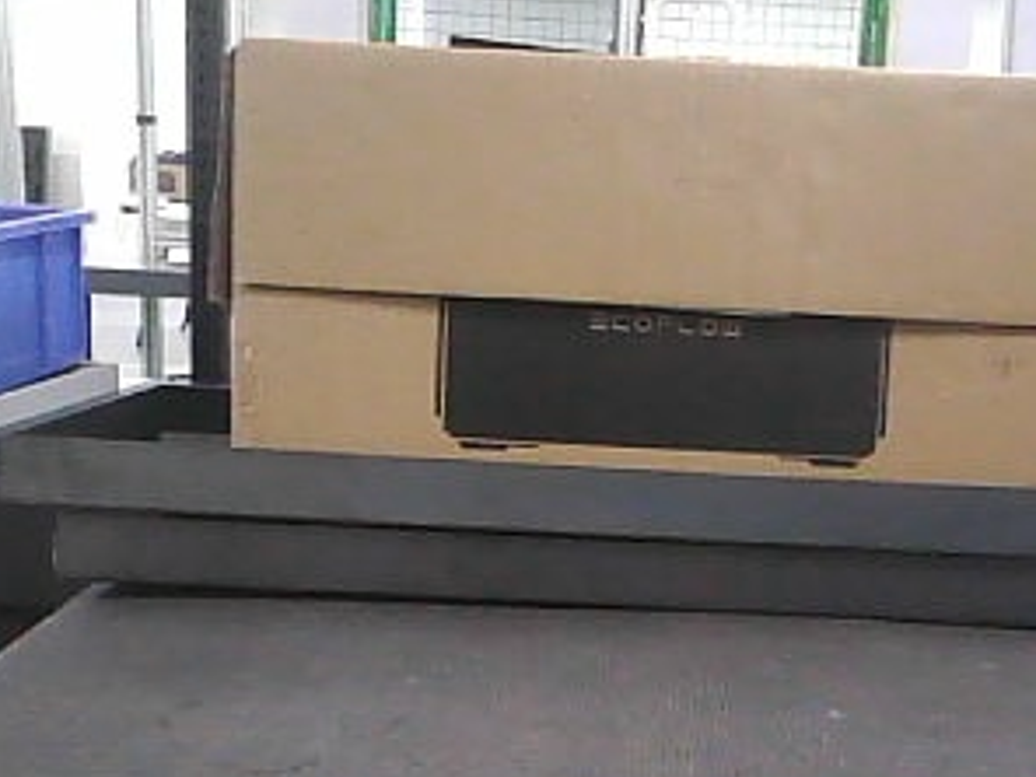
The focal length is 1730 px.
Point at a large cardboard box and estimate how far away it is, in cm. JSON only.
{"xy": [505, 253], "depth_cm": 88.9}
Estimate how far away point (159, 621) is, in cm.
87.8
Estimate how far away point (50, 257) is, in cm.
160.9
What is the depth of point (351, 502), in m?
0.888
